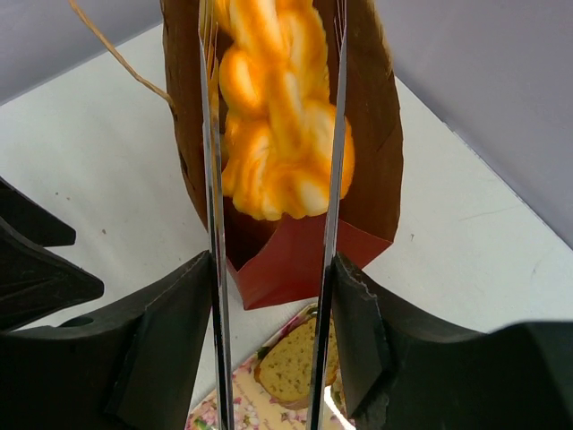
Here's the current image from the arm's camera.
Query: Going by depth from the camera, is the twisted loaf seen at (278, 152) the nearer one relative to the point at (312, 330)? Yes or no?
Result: yes
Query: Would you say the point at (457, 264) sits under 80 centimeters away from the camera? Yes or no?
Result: yes
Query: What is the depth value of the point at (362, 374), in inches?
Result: Depth: 3.5 inches.
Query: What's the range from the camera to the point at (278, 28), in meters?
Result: I'd say 0.147 meters.
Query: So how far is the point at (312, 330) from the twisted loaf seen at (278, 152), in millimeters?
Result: roughly 297 millimeters
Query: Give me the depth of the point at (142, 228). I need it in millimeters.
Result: Somewhere near 458 millimeters.
